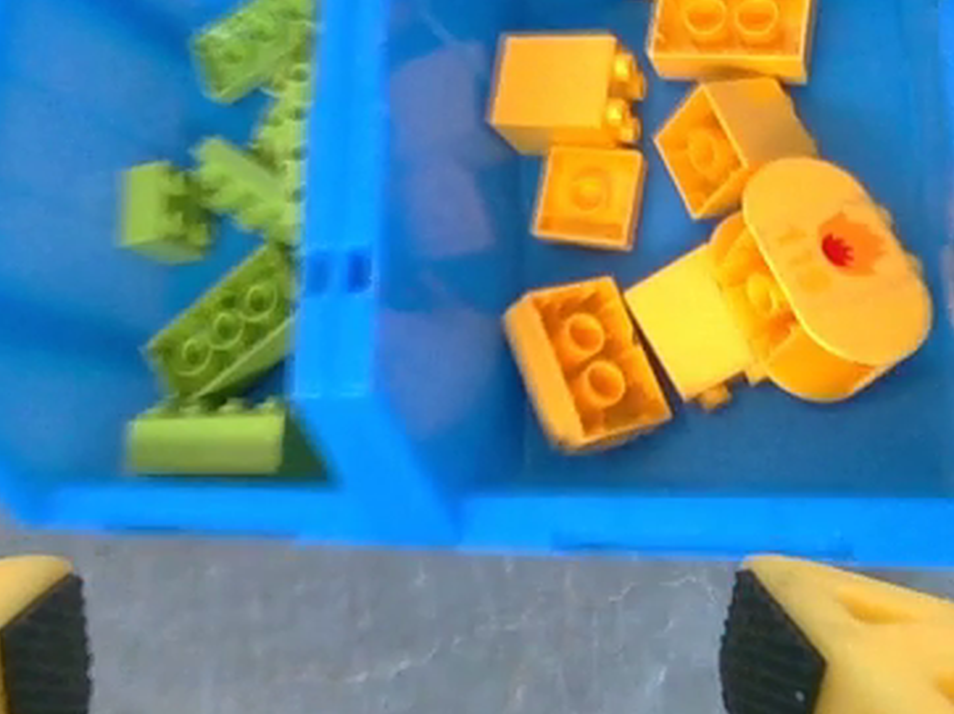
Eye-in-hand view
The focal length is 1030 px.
**Would choosing the lime green brick at column 227, row 335 be an error if the request was for whichever of the lime green brick at column 227, row 335 and the small square orange lego at column 591, row 185 is further left in the image?**
no

**Suppose the picture is drawn on a screen starting at its bottom row. Which shows up first, the small square orange lego at column 591, row 185 or the lime green brick at column 227, row 335?**
the lime green brick

**Which side of the green lego at column 241, row 51, right or left as the camera sees it, would you poke so that it slides farther from the small square orange lego at column 591, row 185?**
right

